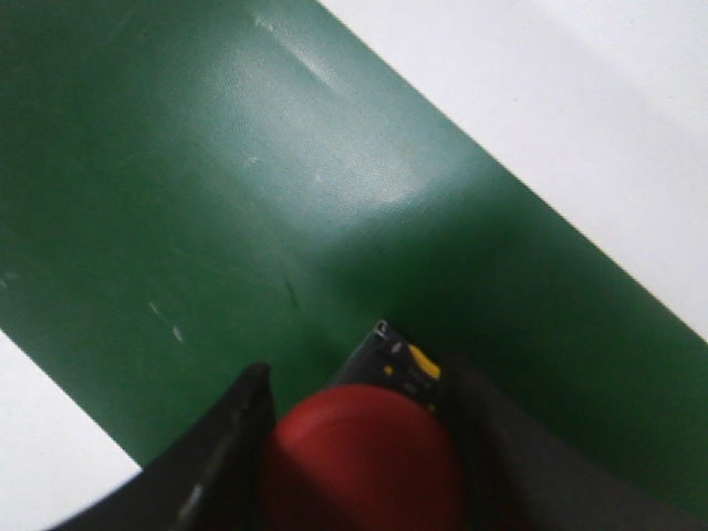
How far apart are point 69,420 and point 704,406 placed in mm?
259

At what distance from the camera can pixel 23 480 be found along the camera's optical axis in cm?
26.2

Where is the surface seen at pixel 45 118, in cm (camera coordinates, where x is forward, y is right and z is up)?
(18.4, -10.2, 4.5)

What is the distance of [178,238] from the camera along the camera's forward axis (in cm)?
17.9

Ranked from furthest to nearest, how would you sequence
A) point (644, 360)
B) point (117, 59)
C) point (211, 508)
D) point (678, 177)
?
point (678, 177) → point (117, 59) → point (644, 360) → point (211, 508)

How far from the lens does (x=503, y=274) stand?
165 mm

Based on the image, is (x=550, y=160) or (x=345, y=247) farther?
(x=550, y=160)

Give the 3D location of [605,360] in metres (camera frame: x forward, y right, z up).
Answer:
(0.162, 0.075, -0.032)

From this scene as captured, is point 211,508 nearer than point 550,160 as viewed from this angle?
Yes

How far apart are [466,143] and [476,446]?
103 millimetres

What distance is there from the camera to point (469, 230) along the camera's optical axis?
0.167 m

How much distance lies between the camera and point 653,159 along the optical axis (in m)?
0.226

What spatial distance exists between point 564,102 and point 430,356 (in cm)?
13.0

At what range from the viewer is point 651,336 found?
0.525 feet

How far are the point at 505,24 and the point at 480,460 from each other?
19.9cm

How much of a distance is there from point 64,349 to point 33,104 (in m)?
0.083

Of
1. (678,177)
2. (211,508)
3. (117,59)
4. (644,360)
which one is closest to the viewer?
(211,508)

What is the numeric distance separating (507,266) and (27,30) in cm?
17.7

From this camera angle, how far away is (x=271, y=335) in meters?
0.176

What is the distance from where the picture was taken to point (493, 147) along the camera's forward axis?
0.232 metres

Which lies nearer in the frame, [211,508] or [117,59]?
[211,508]

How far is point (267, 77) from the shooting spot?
0.575 ft

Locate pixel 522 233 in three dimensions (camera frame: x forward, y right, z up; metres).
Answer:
(0.165, 0.052, 0.006)
